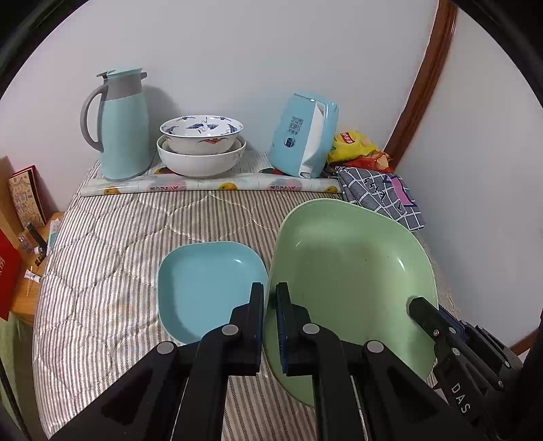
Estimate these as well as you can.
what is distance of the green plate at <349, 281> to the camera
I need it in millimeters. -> 147 millimeters
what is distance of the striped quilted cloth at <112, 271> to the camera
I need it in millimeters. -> 246 millimeters
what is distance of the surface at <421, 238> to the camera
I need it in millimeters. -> 494 millimeters
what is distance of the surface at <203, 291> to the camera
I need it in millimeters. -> 263 millimeters
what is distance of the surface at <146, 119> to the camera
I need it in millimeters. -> 336 millimeters
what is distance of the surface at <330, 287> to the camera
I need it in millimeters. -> 141 millimeters
